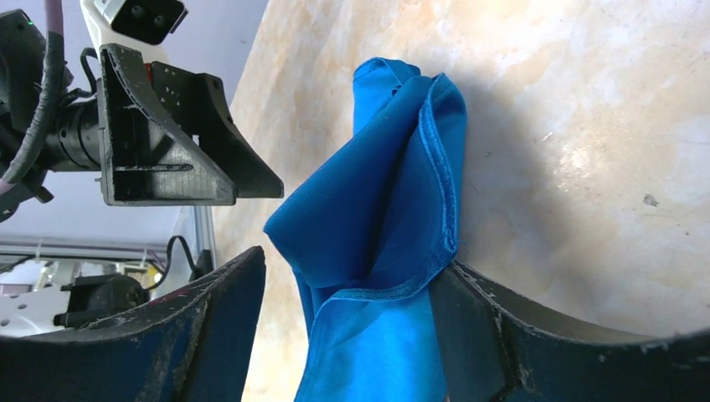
The Euclidean distance from the gripper fingertips to the bright blue napkin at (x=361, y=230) is 0.012 metres.
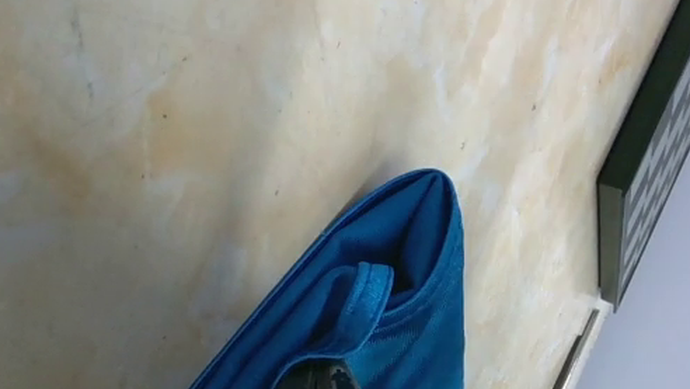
The Euclidean distance from the gripper fingertips to the cloth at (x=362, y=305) is 0.020 metres.
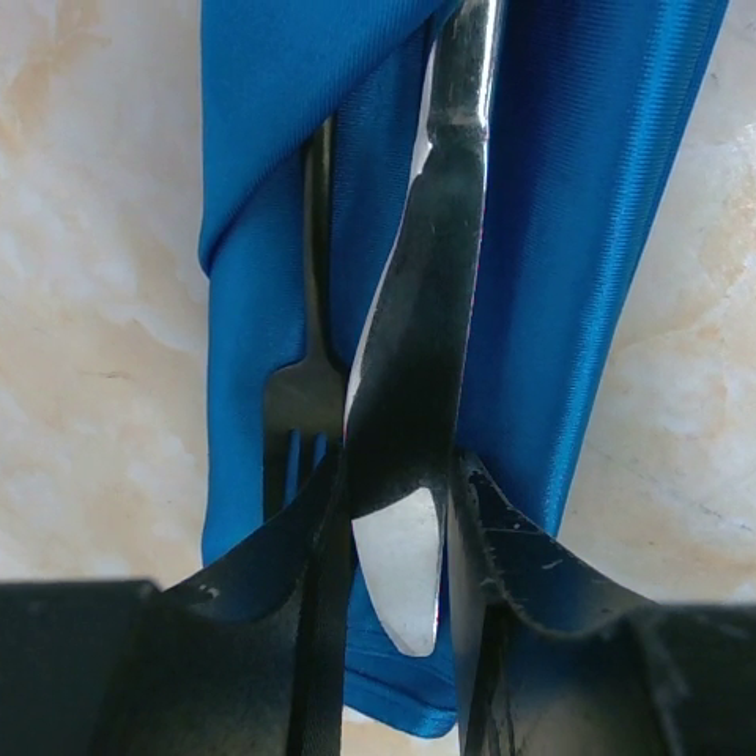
The Euclidean distance from the gripper fingertips to the dark fork is 0.027 metres.
